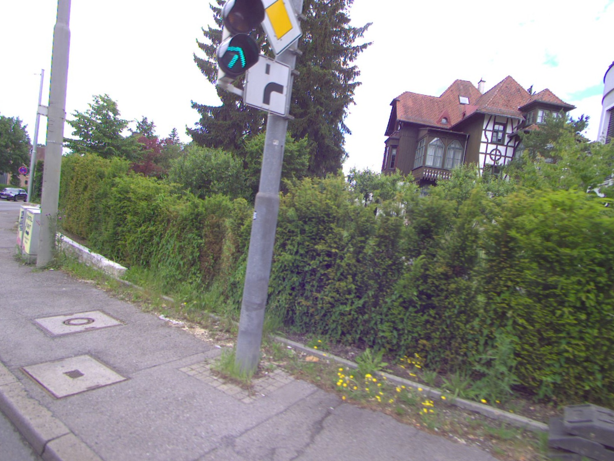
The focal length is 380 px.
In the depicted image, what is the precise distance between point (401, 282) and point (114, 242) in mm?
6845

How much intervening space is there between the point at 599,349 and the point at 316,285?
291 centimetres

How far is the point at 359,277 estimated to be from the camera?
4.40m

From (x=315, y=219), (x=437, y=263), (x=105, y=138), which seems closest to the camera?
(x=437, y=263)

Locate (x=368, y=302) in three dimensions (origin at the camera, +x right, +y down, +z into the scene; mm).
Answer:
(707, 796, 4311)

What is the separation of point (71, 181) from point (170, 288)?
23.6ft

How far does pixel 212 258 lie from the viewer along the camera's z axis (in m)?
6.16

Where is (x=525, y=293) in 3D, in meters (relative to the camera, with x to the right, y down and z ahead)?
(2.07, 0.58, 3.49)

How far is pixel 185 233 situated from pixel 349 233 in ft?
10.9

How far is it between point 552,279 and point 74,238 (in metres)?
11.3

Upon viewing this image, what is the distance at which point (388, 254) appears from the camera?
4.36 m

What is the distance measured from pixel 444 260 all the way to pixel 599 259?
1.32 meters

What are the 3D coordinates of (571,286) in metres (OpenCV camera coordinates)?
(2.32, 0.47, 3.21)

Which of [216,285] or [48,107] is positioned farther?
[48,107]

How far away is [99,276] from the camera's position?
731 centimetres

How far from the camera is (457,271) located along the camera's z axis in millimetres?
3844

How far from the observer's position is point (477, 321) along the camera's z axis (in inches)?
145

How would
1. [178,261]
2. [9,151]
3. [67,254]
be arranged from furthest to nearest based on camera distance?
[9,151] > [67,254] > [178,261]

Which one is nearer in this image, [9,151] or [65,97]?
[65,97]

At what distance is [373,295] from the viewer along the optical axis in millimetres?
4284

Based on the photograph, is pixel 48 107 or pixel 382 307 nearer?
pixel 382 307

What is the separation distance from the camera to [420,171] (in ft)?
104

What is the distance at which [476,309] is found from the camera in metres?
3.66
